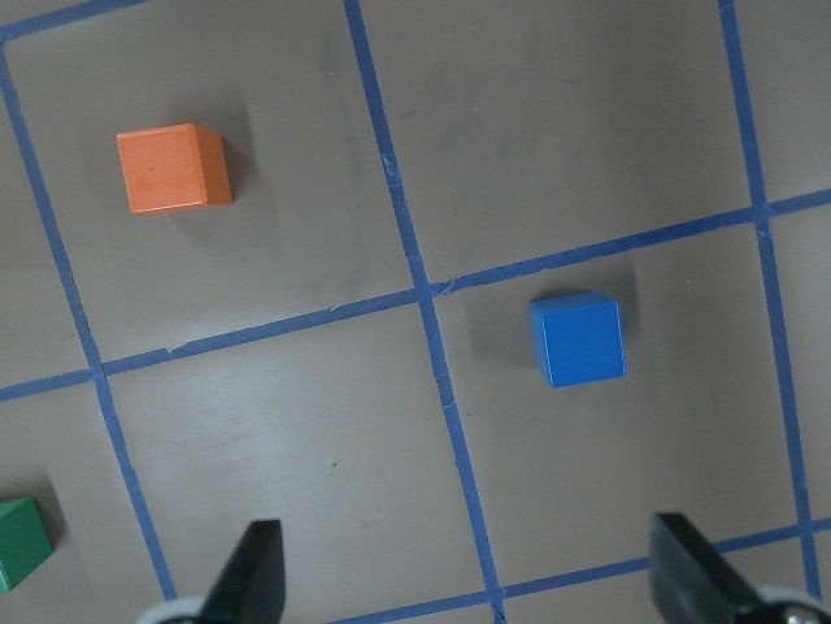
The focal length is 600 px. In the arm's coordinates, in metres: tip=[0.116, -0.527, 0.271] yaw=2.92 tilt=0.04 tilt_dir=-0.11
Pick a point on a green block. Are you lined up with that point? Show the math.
Green block: at (24, 542)
Going straight down, the gripper lands at: (450, 355)
Gap right in the image ≈ -0.316 m
Gap up in the image ≈ -0.134 m
Image right, in the arm's axes = (cos(yaw), sin(yaw)) = (cos(2.92), sin(2.92)) = (-0.976, 0.220)
Image up, in the arm's axes = (-sin(yaw), cos(yaw)) = (-0.220, -0.976)
Move = gap right · image right + gap up · image up = -0.316 · (-0.976, 0.220) + (-0.134) · (-0.220, -0.976) = (0.338, 0.061) m
New position = tip + move = (0.116, -0.527) + (0.338, 0.061) = (0.454, -0.466) m
Length of the move = √(0.338² + 0.061²) = 0.343 m
Lined up (within 0.02 m)? 0.343 ≥ 0.02, so no
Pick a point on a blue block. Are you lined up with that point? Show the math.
Blue block: at (575, 328)
Going straight down, the gripper lands at: (450, 355)
Gap right in the image ≈ 0.078 m
Gap up in the image ≈ 0.026 m
Image right, in the arm's axes = (cos(yaw), sin(yaw)) = (cos(2.92), sin(2.92)) = (-0.976, 0.220)
Image up, in the arm's axes = (-sin(yaw), cos(yaw)) = (-0.220, -0.976)
Move = gap right · image right + gap up · image up = 0.078 · (-0.976, 0.220) + 0.026 · (-0.220, -0.976) = (-0.082, -0.008) m
New position = tip + move = (0.116, -0.527) + (-0.082, -0.008) = (0.034, -0.535) m
Length of the move = √((-0.082)² + (-0.008)²) = 0.082 m
Lined up (within 0.02 m)? 0.082 ≥ 0.02, so no
